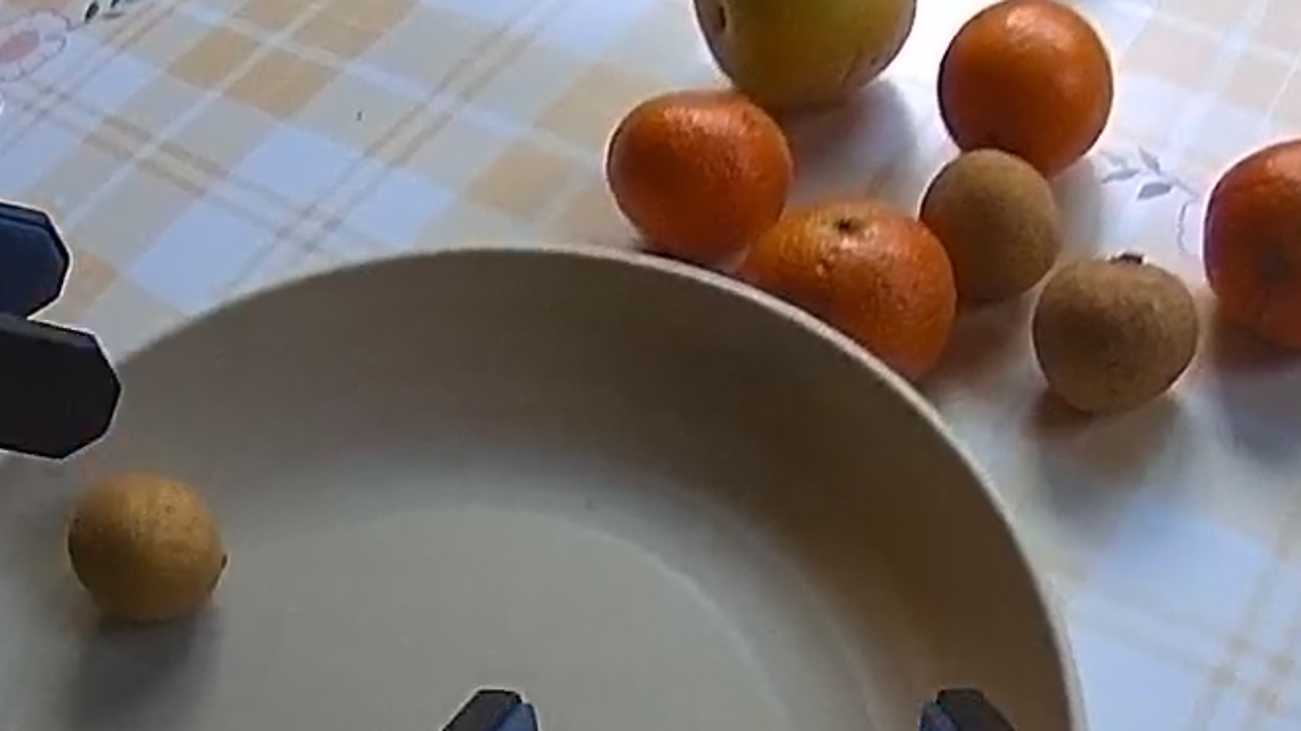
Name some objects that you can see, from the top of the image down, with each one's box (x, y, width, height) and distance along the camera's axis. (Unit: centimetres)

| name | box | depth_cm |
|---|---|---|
| orange fruit | [605, 91, 188, 170] | 27.3 |
| brown longan fruit | [919, 148, 143, 160] | 26.4 |
| orange fruit | [745, 200, 212, 179] | 24.8 |
| brown longan fruit | [1030, 255, 170, 160] | 24.4 |
| brown longan fruit | [65, 472, 162, 152] | 23.0 |

